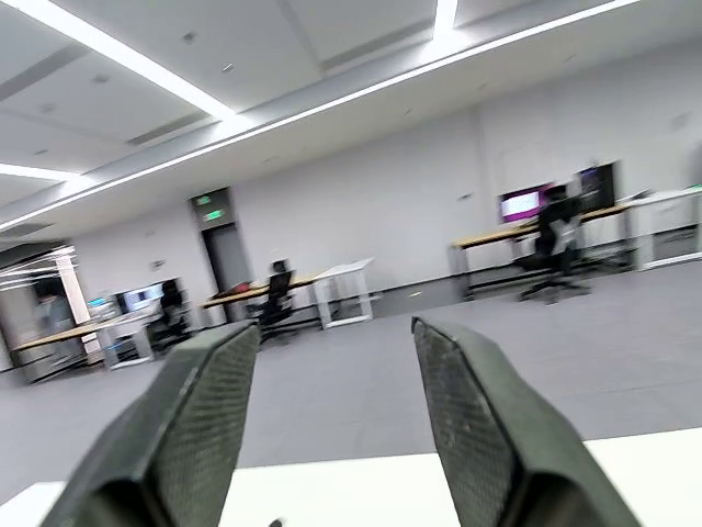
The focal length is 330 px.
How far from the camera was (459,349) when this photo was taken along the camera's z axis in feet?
0.233

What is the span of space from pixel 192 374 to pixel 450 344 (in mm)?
57

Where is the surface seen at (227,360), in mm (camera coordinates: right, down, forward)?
(-28, 16, 81)

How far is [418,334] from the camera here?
9.3 cm

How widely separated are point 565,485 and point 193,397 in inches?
2.78

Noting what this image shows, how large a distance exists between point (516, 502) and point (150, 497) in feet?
0.220

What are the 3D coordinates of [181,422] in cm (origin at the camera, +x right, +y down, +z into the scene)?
(-3.5, 2.8, 7.2)

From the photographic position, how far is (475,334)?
3.01 inches

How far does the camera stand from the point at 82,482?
2.48 inches

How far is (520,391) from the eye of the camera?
0.063 meters

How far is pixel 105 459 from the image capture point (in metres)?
0.067

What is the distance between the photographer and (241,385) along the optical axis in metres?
0.089

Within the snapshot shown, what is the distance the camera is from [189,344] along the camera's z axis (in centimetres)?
8.0

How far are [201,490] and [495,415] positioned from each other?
67mm

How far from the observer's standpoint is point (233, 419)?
8.4 cm

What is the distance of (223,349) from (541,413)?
0.067 meters

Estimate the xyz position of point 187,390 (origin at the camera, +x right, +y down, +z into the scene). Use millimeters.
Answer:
(-34, 21, 73)
